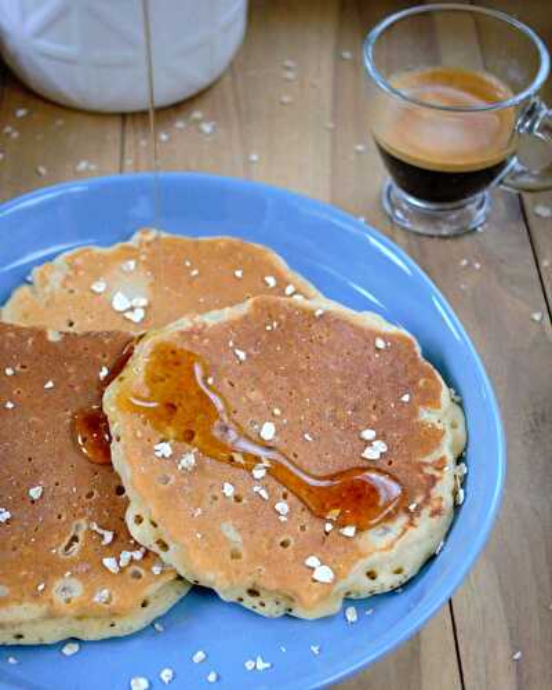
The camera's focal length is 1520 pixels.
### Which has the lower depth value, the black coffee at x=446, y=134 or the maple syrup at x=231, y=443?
Going with the maple syrup.

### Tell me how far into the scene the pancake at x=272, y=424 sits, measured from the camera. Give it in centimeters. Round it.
Approximately 47 centimeters.

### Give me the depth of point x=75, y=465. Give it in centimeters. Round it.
About 46 centimeters from the camera.

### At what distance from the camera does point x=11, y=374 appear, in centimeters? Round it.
It's roughly 48 centimeters from the lens.

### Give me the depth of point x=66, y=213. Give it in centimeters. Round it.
Maybe 53 centimeters.

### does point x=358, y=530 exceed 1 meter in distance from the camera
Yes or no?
no

